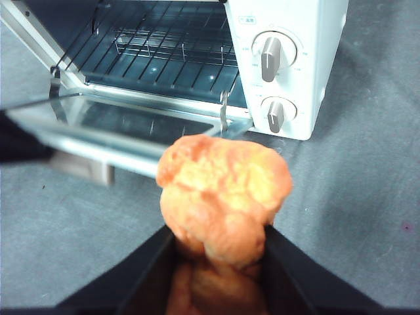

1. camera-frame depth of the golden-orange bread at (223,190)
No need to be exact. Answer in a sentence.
It's about 104 millimetres away.
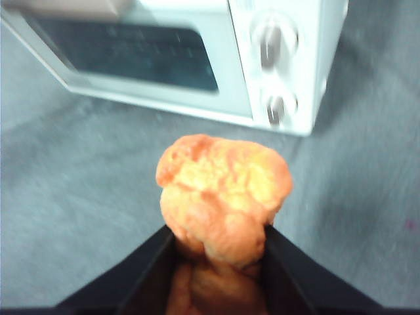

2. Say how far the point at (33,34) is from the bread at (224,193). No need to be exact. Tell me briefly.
approx 397 millimetres
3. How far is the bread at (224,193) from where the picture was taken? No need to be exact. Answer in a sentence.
Its depth is about 105 millimetres.
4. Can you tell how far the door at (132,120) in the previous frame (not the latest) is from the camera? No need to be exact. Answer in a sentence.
Its depth is about 457 millimetres.
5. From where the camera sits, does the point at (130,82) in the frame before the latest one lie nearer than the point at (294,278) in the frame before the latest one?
No
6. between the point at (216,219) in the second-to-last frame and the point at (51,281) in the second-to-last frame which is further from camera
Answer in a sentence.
It's the point at (51,281) in the second-to-last frame.
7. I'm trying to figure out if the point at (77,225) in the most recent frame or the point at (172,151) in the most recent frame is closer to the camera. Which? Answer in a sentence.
The point at (172,151) in the most recent frame is closer.
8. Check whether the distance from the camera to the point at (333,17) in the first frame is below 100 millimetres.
No
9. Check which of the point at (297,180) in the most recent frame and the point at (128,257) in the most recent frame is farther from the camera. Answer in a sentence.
That would be the point at (297,180) in the most recent frame.
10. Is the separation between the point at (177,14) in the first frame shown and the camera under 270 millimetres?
No
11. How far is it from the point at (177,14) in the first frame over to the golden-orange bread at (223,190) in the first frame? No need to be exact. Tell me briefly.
Close to 474 millimetres.
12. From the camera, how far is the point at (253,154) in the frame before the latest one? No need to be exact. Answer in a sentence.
I'd say 110 millimetres.
